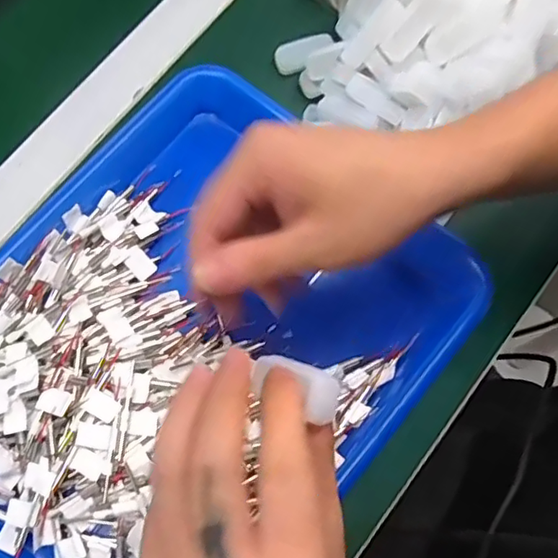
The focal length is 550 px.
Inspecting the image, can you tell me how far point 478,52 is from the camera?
0.391 meters

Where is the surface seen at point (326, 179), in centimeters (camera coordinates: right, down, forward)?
(1.6, -3.9, 24.9)

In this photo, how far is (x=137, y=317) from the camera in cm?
33.5

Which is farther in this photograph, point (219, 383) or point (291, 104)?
point (291, 104)

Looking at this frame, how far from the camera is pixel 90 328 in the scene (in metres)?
0.324

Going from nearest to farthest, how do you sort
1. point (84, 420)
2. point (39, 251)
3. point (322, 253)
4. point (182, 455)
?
point (182, 455) → point (322, 253) → point (84, 420) → point (39, 251)

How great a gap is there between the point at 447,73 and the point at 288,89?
0.108 meters

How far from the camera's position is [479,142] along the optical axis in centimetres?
27.3

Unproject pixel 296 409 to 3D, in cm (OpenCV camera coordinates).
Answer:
(0.4, 4.8, 19.4)

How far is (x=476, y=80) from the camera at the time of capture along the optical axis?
391 millimetres

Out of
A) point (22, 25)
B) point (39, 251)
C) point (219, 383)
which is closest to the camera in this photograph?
point (219, 383)

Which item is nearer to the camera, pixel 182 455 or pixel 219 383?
pixel 182 455

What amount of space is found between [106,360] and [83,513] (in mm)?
91

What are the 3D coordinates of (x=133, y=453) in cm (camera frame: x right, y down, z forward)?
(-8.5, 10.2, 29.4)

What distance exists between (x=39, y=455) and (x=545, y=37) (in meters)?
0.408

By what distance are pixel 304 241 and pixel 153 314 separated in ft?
0.441

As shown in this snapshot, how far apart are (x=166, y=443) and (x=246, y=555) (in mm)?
46

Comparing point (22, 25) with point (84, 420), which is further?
point (22, 25)

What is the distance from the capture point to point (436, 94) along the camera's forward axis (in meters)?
0.393

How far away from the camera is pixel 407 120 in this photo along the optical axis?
1.307 ft

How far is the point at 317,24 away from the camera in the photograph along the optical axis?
445 millimetres

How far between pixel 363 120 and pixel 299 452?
0.268m

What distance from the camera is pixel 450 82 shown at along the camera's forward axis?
392 millimetres
